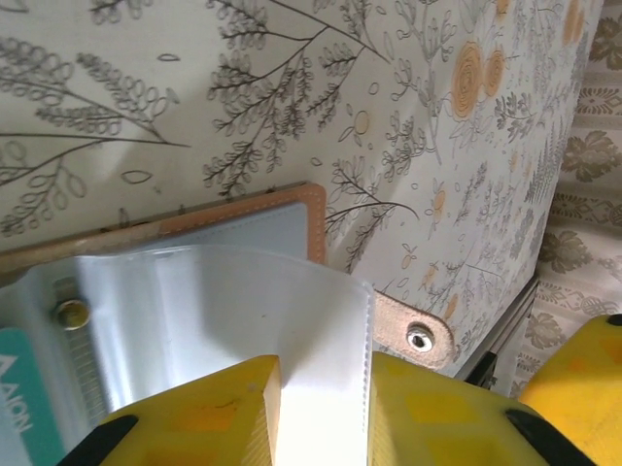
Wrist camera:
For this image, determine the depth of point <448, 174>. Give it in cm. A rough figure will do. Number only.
22
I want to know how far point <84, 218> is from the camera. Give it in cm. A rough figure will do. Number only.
8
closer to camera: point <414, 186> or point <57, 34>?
point <57, 34>
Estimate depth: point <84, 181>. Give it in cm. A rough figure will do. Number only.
8
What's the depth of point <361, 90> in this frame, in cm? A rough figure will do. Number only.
14
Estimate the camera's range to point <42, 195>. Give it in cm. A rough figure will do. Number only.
7
